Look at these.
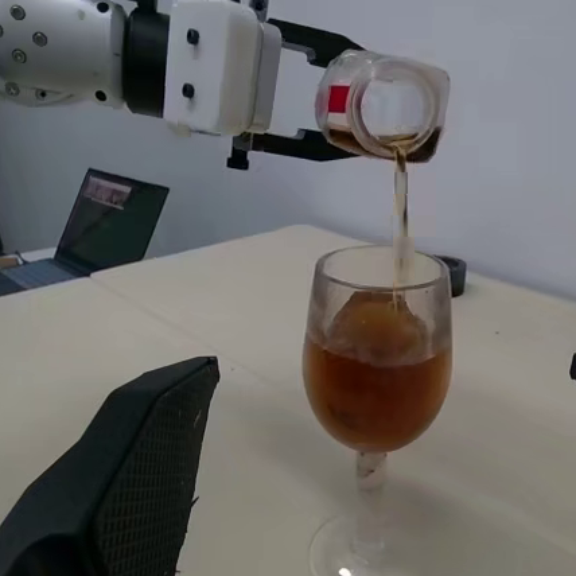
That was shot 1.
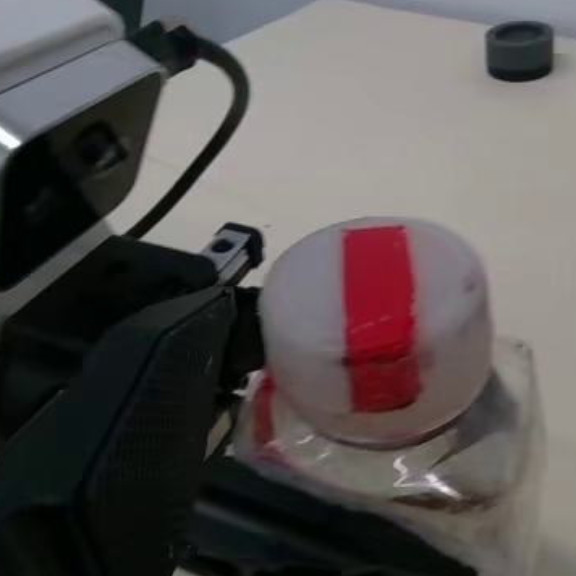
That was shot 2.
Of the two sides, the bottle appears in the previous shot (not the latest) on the right.
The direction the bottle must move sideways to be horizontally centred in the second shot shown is left.
